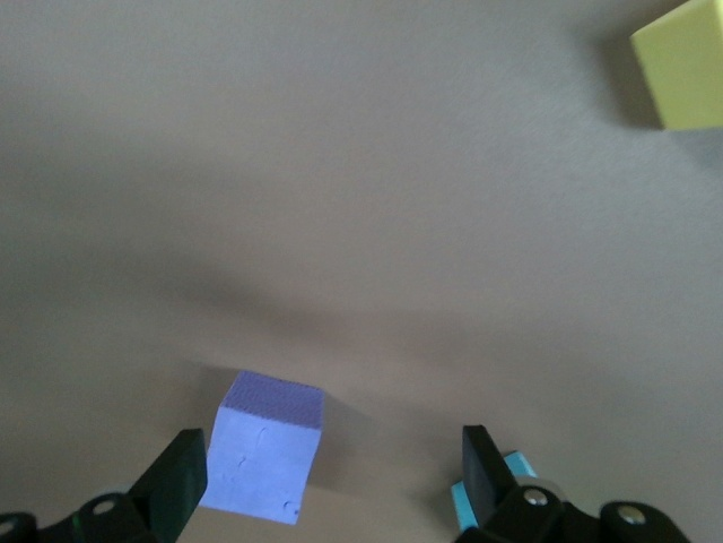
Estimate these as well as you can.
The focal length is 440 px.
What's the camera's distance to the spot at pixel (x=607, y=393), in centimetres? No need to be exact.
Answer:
31 cm
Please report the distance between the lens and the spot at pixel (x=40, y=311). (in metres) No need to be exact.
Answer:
0.29 m
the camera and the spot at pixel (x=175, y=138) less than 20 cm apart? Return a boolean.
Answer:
False
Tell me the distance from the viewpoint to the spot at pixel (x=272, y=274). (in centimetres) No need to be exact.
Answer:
28 cm
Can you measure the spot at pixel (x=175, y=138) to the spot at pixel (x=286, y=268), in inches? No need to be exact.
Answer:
4 in
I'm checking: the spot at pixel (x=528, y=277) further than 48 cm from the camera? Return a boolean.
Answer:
False
